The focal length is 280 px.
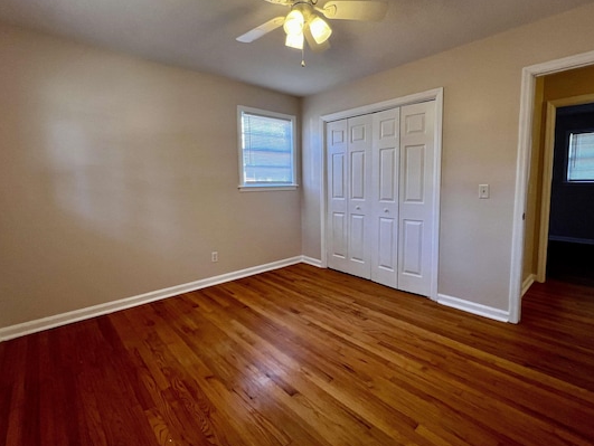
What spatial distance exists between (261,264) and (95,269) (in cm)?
178

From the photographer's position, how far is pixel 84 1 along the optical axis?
191 centimetres

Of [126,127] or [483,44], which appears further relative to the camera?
[126,127]

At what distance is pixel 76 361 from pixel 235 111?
2.76m

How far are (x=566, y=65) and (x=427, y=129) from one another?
42.5 inches

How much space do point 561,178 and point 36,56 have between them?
25.5 feet

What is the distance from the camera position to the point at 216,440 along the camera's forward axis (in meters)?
1.43

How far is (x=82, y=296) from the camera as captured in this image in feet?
8.93

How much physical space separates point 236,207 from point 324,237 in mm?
1275

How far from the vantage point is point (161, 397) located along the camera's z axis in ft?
5.66

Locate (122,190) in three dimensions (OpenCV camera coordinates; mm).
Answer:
(-1638, -321, 2811)

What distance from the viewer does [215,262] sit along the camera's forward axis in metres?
3.49

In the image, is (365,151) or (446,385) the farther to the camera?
(365,151)

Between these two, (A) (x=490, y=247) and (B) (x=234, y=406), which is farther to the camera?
(A) (x=490, y=247)

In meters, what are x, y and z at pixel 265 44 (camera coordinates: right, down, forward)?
(-0.26, -1.56, 2.41)

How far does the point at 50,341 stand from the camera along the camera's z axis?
7.81 feet

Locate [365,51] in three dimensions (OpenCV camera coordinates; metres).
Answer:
(0.64, -1.59, 2.51)

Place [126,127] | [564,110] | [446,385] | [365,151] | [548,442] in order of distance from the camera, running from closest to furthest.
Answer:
[548,442]
[446,385]
[126,127]
[365,151]
[564,110]

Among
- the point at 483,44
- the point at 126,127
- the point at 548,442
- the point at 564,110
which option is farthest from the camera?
the point at 564,110

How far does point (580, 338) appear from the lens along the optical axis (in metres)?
2.05

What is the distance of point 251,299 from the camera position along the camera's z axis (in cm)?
305

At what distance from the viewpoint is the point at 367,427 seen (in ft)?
4.68

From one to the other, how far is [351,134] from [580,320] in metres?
2.86
